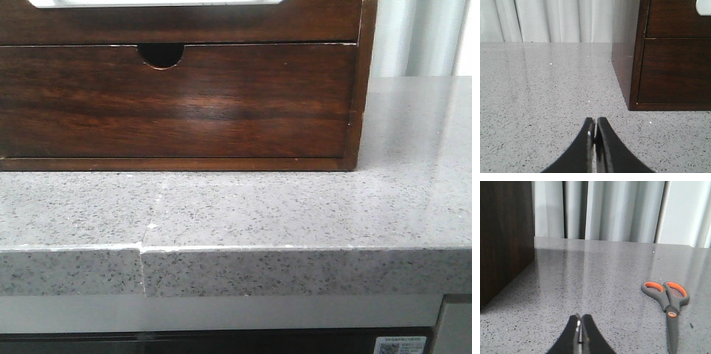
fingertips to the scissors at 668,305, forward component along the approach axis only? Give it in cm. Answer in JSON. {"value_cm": 16.5}
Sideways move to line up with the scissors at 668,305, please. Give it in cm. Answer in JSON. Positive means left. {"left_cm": -13.1}
